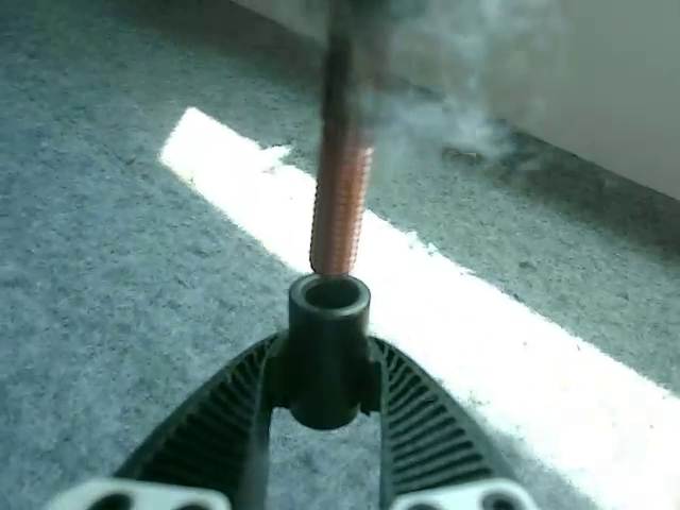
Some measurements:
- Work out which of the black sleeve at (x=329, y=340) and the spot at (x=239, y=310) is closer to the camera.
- I'd say the black sleeve at (x=329, y=340).
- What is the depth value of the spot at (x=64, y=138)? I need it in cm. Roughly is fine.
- Its depth is about 34 cm.
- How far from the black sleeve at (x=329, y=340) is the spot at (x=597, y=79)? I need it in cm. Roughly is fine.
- About 39 cm apart.
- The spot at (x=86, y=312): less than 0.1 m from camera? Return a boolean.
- False
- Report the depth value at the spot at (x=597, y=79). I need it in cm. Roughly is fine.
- That's 39 cm.
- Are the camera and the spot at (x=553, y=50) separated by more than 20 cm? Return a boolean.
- True
